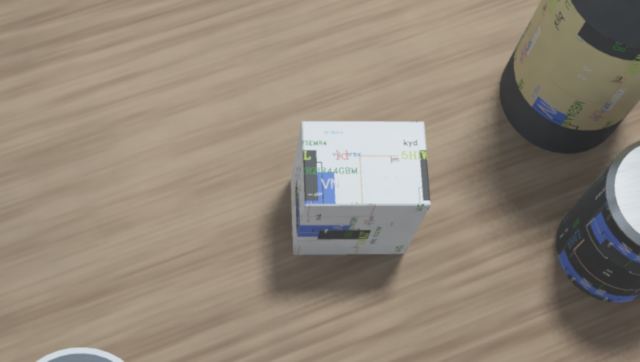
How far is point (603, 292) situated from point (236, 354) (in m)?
0.24

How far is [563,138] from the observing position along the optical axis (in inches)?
29.99

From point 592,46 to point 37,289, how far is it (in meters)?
0.37

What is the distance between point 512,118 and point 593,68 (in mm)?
116

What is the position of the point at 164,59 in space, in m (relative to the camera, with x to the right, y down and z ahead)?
(-0.107, -0.084, 0.782)

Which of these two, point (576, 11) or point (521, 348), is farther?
point (521, 348)

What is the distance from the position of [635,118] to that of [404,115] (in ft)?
0.54

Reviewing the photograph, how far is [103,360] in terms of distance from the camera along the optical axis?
1.996 feet

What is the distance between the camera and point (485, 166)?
0.78m

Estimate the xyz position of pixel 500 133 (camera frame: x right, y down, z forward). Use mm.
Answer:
(124, -33, 785)

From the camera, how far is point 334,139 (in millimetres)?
668

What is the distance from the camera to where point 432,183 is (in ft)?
2.52

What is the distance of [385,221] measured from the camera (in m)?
0.68

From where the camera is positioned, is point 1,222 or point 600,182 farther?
point 1,222

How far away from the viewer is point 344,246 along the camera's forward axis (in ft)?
2.39

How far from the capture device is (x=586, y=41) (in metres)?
0.66

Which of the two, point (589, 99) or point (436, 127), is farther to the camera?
point (436, 127)
